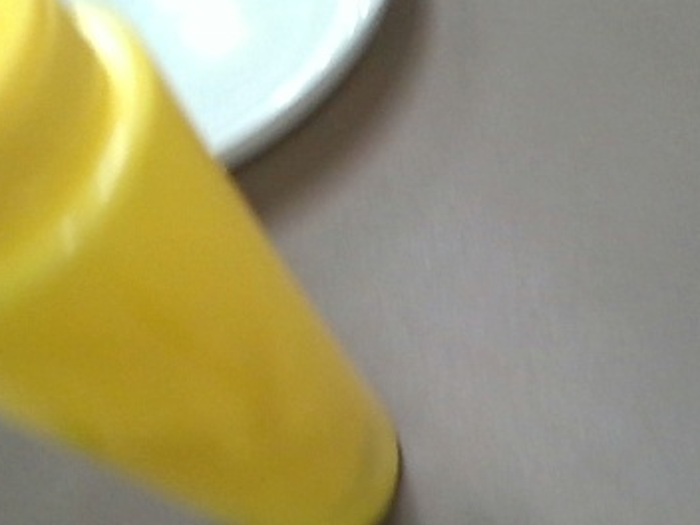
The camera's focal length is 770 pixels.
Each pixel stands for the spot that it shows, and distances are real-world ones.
Going straight from the point at (683, 187) to the point at (547, 458) covers 3.4 inches.
In this image, the depth of the point at (38, 257) is roughly 3.0 inches.
Between the point at (498, 426) and the point at (343, 235), the greater distance from the camera belongs to the point at (343, 235).
The camera is separated from the point at (76, 22) by 3.2 inches.
Looking through the camera, the point at (683, 187) is about 8.3 inches away.
Taking depth into account, the point at (38, 257) and the point at (498, 426) are 5.6 inches apart.
The estimated depth of the point at (547, 458) from the camera is 7.3 inches.
The point at (362, 458) lies at roughly 6.5 inches from the camera.
